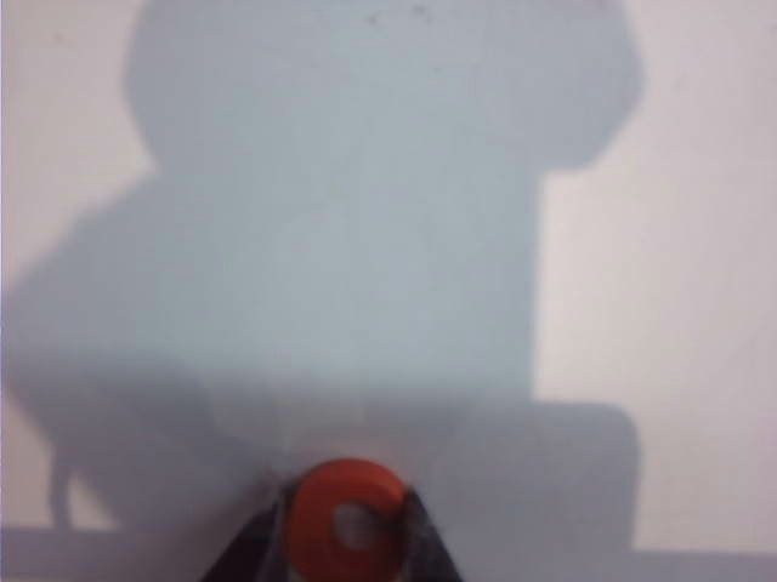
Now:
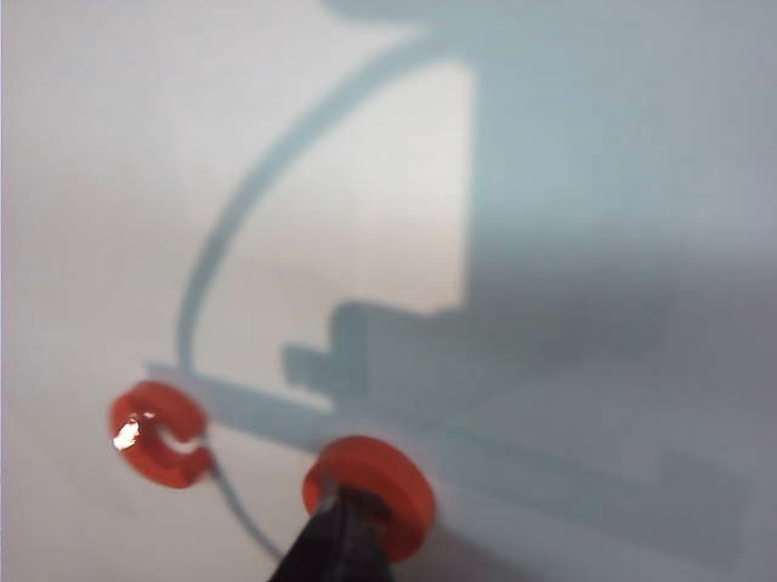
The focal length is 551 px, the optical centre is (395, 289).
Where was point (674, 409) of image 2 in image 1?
out of view
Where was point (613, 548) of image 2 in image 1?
out of view
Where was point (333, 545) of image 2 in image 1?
on the gripper
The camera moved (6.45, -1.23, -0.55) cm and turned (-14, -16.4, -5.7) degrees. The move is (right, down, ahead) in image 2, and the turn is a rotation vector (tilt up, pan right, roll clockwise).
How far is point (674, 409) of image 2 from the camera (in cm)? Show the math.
In image 1: out of view, so can't triangulate
Depth by eye ≈ 7.2 cm
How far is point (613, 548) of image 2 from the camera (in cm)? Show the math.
In image 1: out of view, so can't triangulate
Depth by eye ≈ 8.3 cm
